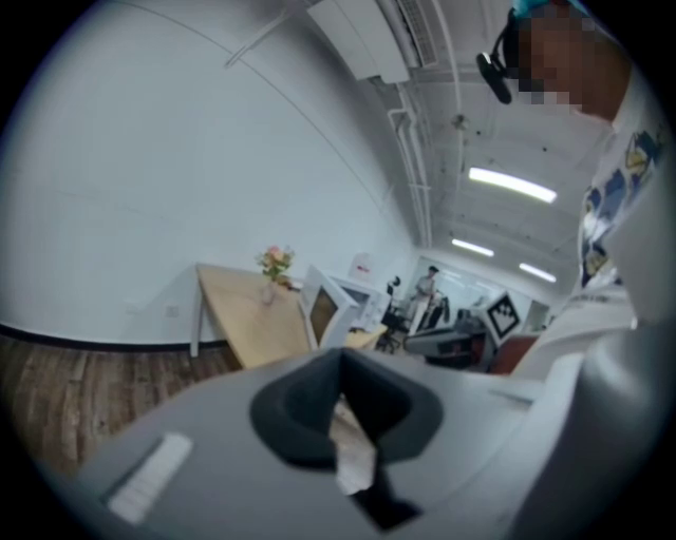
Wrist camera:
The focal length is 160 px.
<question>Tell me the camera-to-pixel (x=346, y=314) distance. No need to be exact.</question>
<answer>15 inches</answer>
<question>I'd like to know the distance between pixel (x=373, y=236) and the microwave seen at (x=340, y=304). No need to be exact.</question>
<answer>89 inches</answer>
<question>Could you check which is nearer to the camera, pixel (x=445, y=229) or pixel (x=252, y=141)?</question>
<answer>Pixel (x=252, y=141)</answer>
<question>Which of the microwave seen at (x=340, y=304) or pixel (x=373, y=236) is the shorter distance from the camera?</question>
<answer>The microwave seen at (x=340, y=304)</answer>
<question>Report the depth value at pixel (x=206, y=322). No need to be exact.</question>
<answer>37 inches</answer>
